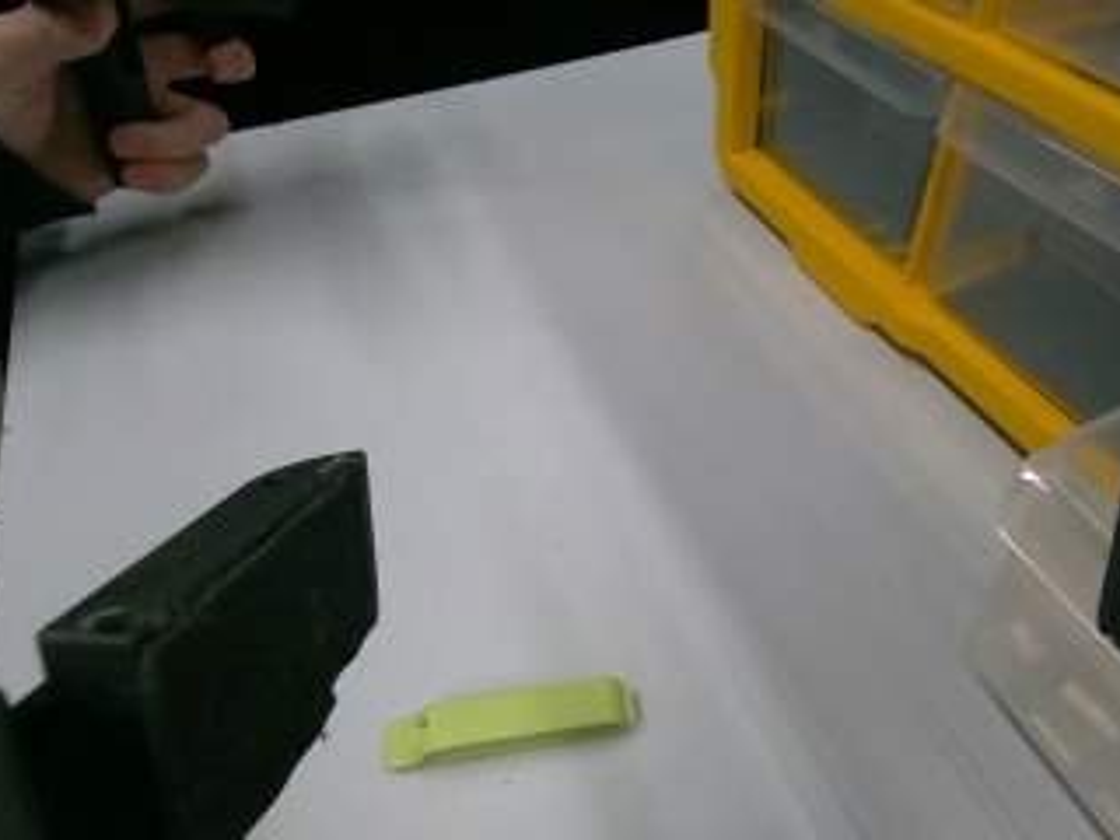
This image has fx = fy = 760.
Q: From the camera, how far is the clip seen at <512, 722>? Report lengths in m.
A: 0.205m
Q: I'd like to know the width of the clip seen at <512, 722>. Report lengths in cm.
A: 1.5cm
